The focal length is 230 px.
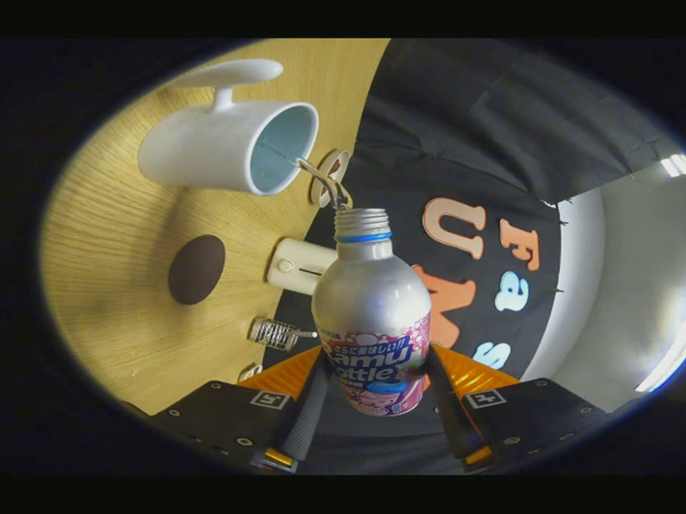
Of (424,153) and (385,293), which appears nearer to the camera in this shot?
(385,293)

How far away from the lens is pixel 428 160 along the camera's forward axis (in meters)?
0.84

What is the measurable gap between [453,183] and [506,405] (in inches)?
38.57

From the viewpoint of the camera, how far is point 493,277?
2.711 ft

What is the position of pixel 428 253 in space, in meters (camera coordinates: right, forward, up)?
(0.323, 0.847, 0.019)

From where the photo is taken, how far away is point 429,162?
843 millimetres

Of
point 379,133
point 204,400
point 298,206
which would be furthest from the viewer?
point 379,133

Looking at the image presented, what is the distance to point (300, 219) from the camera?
63.7 centimetres

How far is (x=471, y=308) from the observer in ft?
2.67

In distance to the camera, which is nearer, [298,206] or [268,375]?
[268,375]

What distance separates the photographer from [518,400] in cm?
5.4

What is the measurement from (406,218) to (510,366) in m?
0.95

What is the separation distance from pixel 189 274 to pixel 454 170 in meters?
0.99

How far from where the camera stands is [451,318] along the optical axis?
0.81 metres

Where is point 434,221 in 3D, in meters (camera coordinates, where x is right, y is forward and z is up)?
(0.352, 0.850, 0.161)

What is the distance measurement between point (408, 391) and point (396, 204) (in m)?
0.82

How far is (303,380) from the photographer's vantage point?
10.0cm

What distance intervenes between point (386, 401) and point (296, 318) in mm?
734

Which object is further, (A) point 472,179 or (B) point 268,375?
(A) point 472,179

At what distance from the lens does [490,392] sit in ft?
0.22

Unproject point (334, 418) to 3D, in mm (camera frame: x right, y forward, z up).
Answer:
(-66, 749, -765)

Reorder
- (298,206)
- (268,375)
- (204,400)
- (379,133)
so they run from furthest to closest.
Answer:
(379,133) → (298,206) → (268,375) → (204,400)

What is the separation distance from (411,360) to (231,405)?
94 mm
